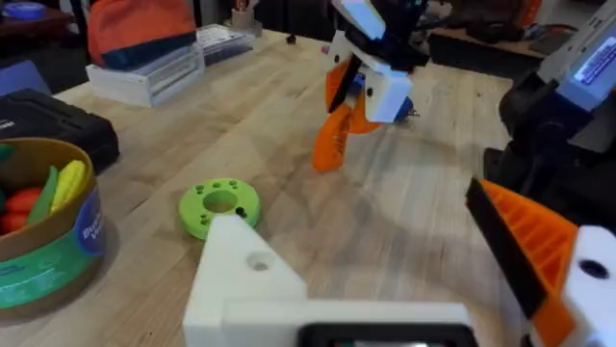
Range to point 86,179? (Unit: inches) 11.2 in.
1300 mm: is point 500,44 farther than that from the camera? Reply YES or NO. YES.
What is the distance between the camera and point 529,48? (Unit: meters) 1.636 m.
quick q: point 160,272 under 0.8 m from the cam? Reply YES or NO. YES.
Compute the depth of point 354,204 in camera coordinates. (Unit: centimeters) 43.5 cm.
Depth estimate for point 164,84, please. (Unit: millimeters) 611 mm.
